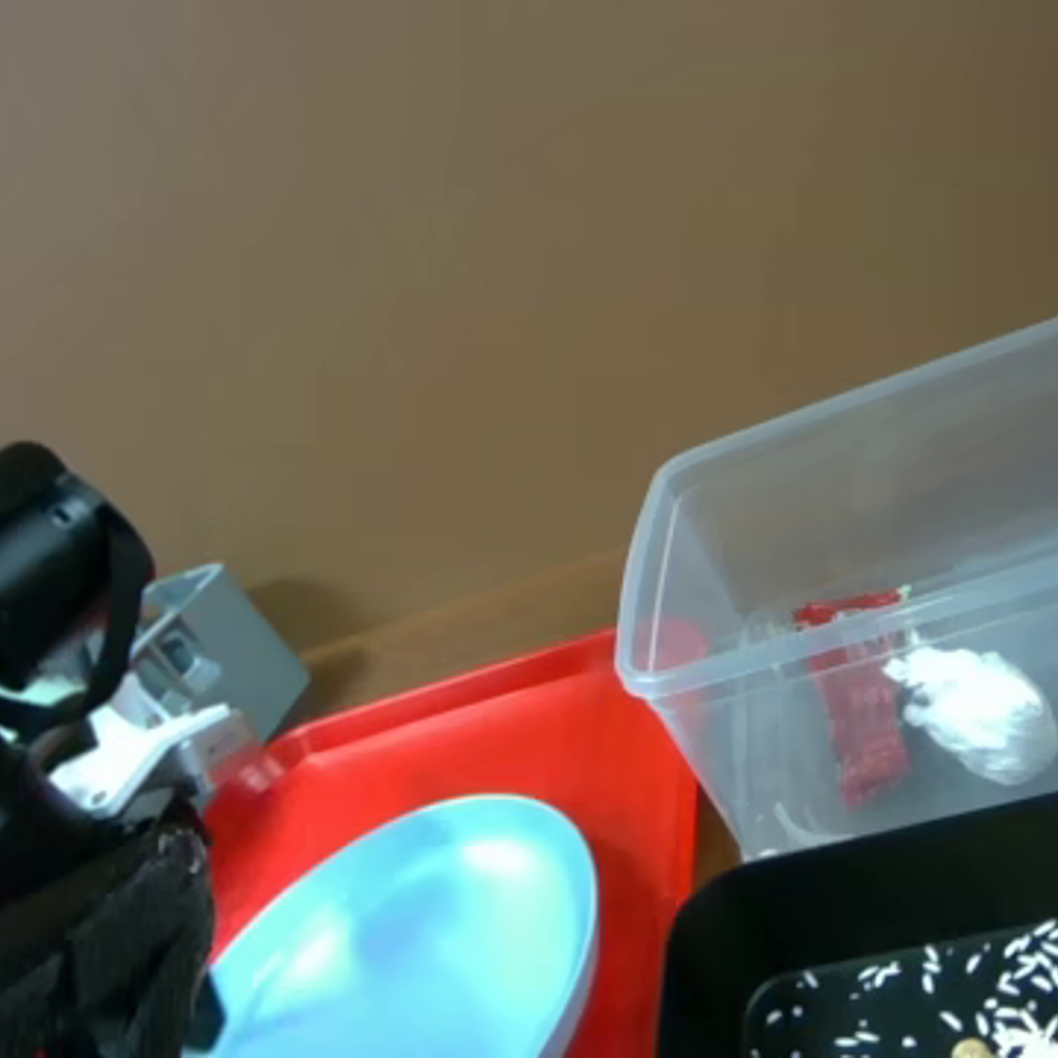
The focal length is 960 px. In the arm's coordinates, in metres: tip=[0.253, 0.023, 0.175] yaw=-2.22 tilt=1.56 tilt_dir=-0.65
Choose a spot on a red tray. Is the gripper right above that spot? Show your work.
Red tray: pixel (530, 730)
Going straight down, the gripper lands: below the image
Offset right in the image ≈ -0.152 m
Offset up in the image ≈ 0.324 m
Image right, in the arm's axes = (cos(yaw), sin(yaw)) = (cos(-2.22), sin(-2.22)) = (-0.605, -0.797)
Image up, in the arm's axes = (-sin(yaw), cos(yaw)) = (0.797, -0.605)
Move = offset right × image right + offset up × image up = -0.152 × (-0.605, -0.797) + 0.324 × (0.797, -0.605) = (0.350, -0.075) m
New position = tip + move = (0.253, 0.023) + (0.350, -0.075) = (0.603, -0.052) m
Length of the move = √(0.350² + (-0.075)²) = 0.358 m
Lined up (within 0.02 m)? 0.358 ≥ 0.02, so no
